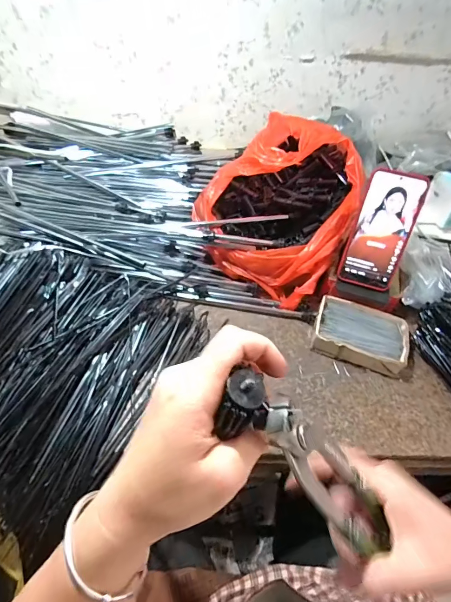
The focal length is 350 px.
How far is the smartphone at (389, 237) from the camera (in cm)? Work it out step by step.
Edges: (404, 172), (362, 287)
Physical size parallel to the image plane: about 17.5 cm
Size in pixels = sqrt((404 - 362)^2 + (287 - 172)^2) = 122 px
Distance = focal length * physical size / size in pixels = 350 * 17.5 / 122 = 50.2 cm
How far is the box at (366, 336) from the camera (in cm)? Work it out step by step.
Edges: (315, 321), (409, 352)
Physical size parallel to the image plane: about 14.8 cm
Size in pixels = sqrt((409 - 315)^2 + (352 - 321)^2) = 99 px
Distance = focal length * physical size / size in pixels = 350 * 14.8 / 99 = 52.3 cm
